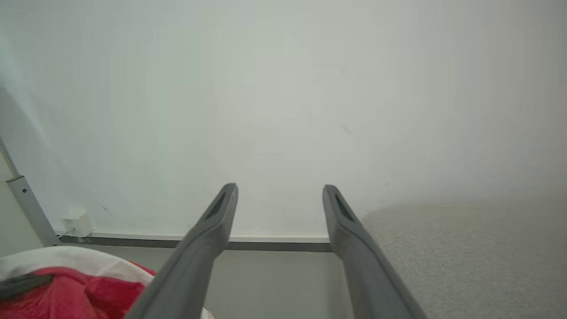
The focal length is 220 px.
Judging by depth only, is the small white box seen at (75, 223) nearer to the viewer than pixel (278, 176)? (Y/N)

N

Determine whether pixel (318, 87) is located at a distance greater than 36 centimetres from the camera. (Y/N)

Y

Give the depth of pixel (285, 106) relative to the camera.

about 59.6 centimetres

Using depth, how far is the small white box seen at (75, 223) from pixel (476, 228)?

about 121.6 centimetres

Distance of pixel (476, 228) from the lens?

about 31.2 centimetres

